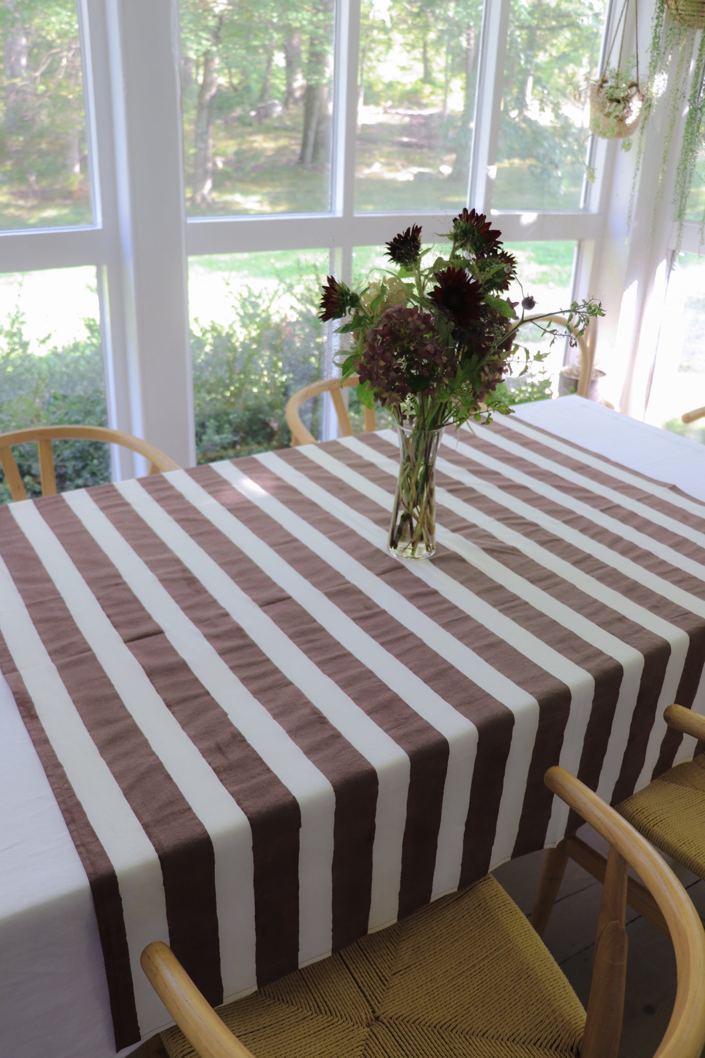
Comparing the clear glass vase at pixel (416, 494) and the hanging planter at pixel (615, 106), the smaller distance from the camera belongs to the clear glass vase.
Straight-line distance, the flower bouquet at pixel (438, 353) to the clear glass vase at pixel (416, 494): 0.30 meters.
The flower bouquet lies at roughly 1.83 meters from the camera.
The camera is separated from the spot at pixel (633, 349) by 4.36 meters.
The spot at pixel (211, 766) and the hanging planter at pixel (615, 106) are 2.63 meters apart.
